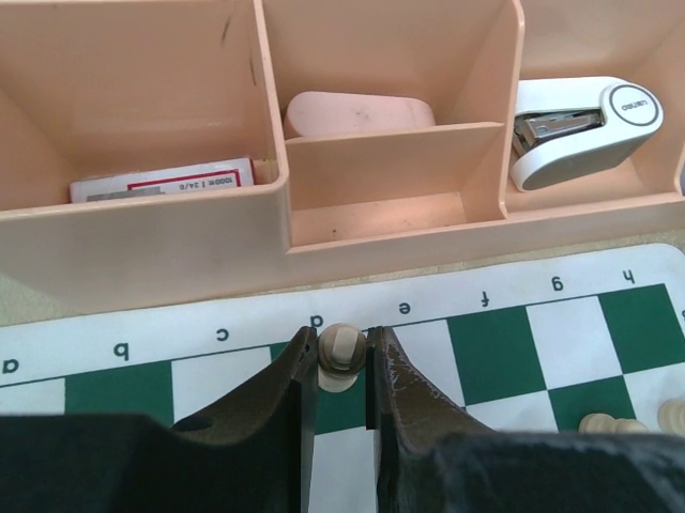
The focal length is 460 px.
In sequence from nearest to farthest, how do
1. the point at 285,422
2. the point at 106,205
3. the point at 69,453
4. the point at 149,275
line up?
1. the point at 69,453
2. the point at 285,422
3. the point at 106,205
4. the point at 149,275

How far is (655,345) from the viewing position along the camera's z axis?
0.196 m

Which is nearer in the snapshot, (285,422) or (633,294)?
(285,422)

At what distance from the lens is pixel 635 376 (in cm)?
19.1

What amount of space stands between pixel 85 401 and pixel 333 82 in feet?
0.481

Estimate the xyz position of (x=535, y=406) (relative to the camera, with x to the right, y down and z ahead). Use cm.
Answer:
(8.0, 6.2, 18.3)

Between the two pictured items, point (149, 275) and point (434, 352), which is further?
point (434, 352)

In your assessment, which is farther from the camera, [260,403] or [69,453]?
[260,403]

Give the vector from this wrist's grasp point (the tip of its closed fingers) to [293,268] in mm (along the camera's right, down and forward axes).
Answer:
(-21, -22, 24)

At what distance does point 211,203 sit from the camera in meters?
0.114

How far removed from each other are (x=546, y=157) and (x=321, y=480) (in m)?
0.144

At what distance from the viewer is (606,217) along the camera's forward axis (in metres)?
0.180

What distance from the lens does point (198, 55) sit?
0.484ft

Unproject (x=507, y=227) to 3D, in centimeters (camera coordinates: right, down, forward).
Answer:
(6.3, -1.1, 17.0)

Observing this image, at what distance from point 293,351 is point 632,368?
0.162 meters

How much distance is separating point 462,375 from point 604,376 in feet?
0.209

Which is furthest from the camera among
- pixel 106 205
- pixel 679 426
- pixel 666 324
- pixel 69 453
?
pixel 666 324

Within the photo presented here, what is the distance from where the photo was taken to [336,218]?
0.193m

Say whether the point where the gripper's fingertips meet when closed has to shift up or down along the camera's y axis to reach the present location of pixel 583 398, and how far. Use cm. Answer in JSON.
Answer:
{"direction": "down", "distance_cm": 3.3}

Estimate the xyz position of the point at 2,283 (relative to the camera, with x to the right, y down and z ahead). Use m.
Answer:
(-0.131, 0.011, 0.185)

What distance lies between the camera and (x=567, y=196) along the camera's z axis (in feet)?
0.618

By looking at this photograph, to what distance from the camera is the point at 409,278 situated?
0.649 feet

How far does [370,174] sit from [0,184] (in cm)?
11.6

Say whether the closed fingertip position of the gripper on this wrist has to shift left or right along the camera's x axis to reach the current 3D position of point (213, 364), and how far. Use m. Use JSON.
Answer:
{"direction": "left", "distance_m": 0.052}

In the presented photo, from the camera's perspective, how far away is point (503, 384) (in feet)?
0.608

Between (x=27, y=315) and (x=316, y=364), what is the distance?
0.135 metres

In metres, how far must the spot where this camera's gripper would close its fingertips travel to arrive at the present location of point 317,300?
0.046
